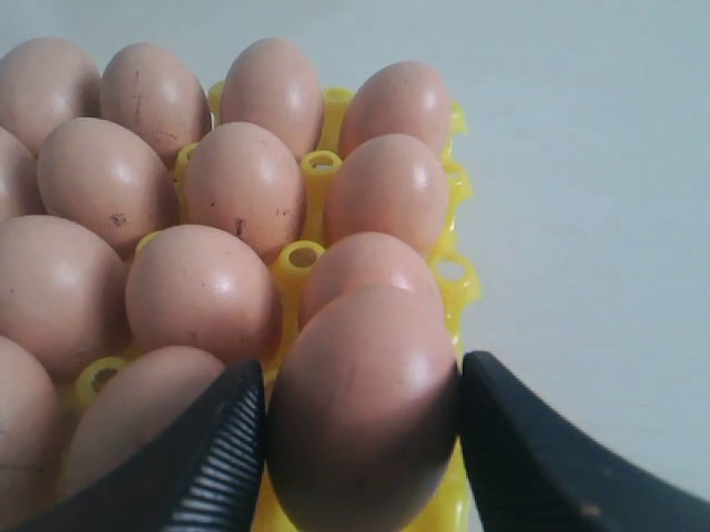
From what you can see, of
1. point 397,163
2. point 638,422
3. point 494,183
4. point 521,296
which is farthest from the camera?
point 494,183

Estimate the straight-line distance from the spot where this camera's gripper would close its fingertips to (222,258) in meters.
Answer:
0.06

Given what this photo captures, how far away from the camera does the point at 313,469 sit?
10.3cm

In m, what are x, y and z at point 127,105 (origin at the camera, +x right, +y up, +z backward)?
(-0.085, 0.053, -0.208)

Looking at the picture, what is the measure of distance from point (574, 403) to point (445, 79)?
0.679 ft

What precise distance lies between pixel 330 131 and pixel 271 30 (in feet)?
0.56

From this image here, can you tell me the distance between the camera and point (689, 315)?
228mm

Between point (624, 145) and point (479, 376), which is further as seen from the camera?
point (624, 145)

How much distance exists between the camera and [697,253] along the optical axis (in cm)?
24.9

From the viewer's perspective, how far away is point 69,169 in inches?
6.97

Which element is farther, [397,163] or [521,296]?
[521,296]

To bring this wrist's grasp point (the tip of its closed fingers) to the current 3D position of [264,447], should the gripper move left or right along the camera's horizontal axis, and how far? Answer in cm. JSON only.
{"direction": "left", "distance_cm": 2.0}

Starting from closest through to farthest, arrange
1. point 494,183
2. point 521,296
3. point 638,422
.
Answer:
point 638,422 → point 521,296 → point 494,183

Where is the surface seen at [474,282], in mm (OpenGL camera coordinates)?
(39, -12, -176)

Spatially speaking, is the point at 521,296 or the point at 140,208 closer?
the point at 140,208

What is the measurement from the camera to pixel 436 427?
0.10 m

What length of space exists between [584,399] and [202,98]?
0.623ft

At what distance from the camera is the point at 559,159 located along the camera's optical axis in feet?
0.94

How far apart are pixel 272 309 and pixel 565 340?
0.413 ft

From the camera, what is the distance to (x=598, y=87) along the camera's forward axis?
12.97 inches

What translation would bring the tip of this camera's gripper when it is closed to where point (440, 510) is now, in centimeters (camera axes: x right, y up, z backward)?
(2.1, -3.3, -1.9)

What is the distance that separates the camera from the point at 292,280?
171 millimetres

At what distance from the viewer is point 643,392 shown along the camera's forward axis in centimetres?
20.6

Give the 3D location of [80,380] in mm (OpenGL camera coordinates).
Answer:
(-75, -37, -152)

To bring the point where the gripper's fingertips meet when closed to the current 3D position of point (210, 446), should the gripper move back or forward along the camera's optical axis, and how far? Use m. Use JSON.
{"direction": "back", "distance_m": 0.037}

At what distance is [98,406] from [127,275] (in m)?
0.06
